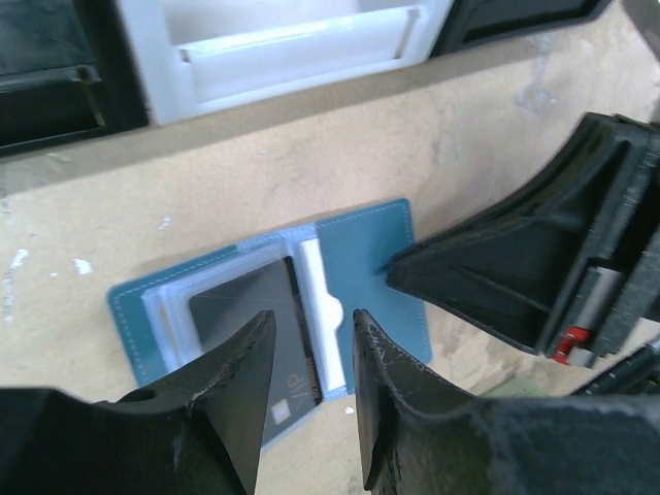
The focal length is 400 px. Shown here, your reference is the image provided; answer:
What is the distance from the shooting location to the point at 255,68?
0.143 m

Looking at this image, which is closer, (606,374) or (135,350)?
(135,350)

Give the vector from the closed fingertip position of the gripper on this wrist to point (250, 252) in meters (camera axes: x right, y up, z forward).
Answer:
(-0.033, 0.024, 0.045)

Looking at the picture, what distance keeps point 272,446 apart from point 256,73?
0.628 feet

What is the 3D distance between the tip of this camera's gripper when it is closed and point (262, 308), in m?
0.055

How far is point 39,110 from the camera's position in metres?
0.120

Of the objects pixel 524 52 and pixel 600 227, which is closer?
pixel 600 227

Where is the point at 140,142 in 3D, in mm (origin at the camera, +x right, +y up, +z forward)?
(-82, 45, 167)

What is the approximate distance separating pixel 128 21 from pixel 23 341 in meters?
0.136

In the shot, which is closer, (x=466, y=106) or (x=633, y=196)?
(x=633, y=196)

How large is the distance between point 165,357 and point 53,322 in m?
0.048

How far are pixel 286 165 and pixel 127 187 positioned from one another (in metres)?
0.071

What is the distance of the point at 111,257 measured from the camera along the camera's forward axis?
0.562 feet

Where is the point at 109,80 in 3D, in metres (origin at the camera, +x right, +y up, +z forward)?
(-0.068, 0.051, 0.119)

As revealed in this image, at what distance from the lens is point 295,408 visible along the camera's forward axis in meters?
0.215

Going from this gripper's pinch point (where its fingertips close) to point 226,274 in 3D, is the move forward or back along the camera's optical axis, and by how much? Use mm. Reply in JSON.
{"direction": "forward", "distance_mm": 38}

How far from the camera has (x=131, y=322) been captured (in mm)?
178

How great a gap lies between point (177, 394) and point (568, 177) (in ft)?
0.507

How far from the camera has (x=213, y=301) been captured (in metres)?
0.185

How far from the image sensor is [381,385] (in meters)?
0.079

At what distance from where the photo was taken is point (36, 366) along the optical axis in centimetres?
16.7

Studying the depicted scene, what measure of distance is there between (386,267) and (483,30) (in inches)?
5.01

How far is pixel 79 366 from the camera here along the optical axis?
17.4 centimetres

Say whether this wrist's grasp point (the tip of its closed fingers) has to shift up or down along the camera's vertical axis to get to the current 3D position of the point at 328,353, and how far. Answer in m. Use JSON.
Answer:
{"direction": "down", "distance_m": 0.032}

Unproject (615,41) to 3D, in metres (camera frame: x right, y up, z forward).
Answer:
(0.194, 0.145, 0.275)

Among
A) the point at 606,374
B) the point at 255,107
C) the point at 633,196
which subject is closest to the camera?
the point at 633,196

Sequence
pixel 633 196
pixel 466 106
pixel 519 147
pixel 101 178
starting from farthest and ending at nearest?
pixel 519 147 → pixel 466 106 → pixel 101 178 → pixel 633 196
